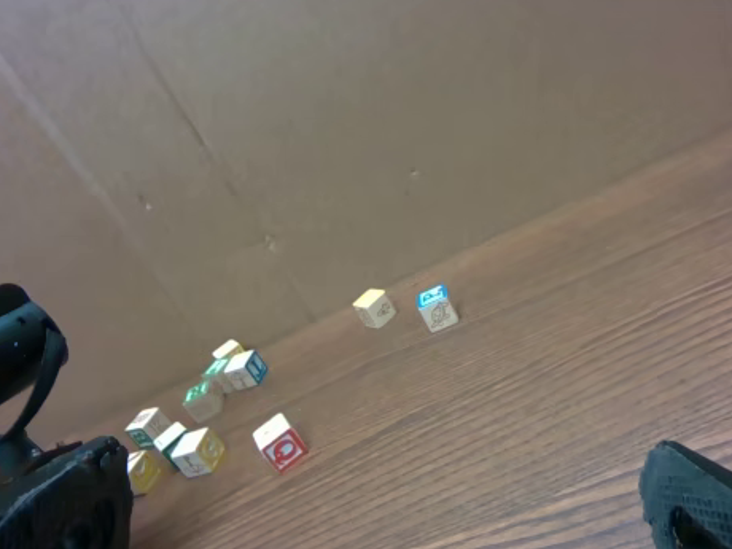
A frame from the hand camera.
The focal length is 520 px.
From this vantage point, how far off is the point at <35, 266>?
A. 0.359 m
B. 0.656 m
B
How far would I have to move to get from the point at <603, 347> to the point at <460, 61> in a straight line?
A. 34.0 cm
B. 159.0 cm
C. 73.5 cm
A
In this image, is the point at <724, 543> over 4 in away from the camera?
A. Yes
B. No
B
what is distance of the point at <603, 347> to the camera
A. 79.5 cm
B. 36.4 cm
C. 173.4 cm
B
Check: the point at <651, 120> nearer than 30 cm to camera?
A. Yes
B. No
B
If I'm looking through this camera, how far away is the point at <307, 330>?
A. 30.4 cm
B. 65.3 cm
B
